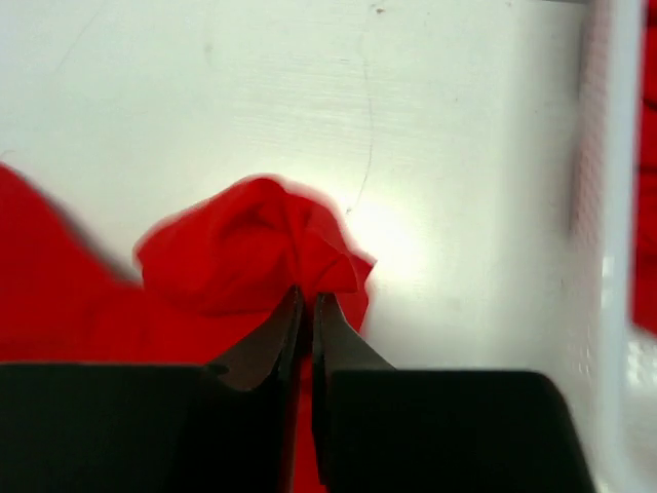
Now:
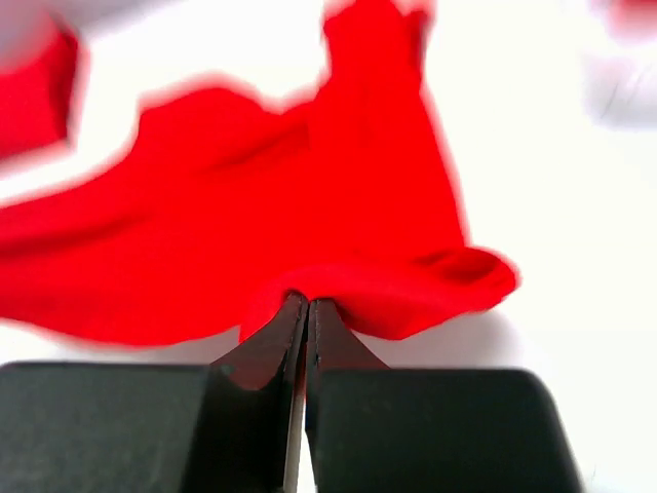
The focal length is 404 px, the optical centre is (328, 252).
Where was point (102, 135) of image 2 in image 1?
out of view
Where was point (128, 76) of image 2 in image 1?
out of view
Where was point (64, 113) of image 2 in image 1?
out of view
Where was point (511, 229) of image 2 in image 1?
out of view
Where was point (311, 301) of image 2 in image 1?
on the gripper
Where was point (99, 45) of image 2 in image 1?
out of view
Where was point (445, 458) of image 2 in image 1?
on the gripper
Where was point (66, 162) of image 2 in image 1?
out of view
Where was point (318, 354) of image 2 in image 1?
on the gripper
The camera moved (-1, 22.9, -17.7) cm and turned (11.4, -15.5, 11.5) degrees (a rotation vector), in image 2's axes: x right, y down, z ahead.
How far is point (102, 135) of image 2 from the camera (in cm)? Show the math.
In image 1: out of view, so can't triangulate
Depth ≈ 62.5 cm
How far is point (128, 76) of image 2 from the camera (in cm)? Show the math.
In image 1: out of view, so can't triangulate
Depth ≈ 64.3 cm
